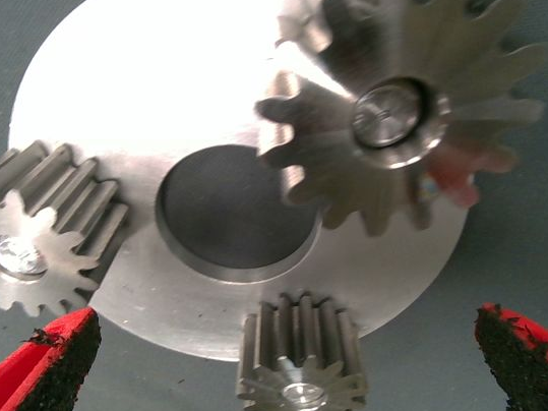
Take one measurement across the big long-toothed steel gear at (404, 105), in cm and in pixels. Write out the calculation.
Physical span ≈ 4.9 cm
Endpoints: (258, 105), (541, 105)
Apparent span = 541 - 258 = 283 px
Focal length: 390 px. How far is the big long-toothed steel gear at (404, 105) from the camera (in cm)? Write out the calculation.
Distance = focal length × physical span / apparent span = 390 × 4.9 / 283 = 6.8 cm
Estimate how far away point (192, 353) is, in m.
0.15
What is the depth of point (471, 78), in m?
0.07
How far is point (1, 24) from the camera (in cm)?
9.6
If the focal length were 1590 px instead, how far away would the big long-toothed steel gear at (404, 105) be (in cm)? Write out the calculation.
Distance = focal length × physical span / apparent span = 1590 × 4.9 / 283 = 27.5 cm
